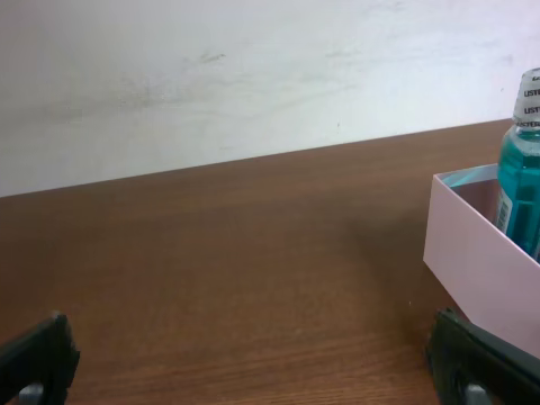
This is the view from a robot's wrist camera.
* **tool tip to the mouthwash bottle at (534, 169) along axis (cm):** 15
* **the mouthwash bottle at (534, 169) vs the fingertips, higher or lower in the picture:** higher
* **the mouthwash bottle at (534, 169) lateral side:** right
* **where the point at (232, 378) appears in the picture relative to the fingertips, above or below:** below
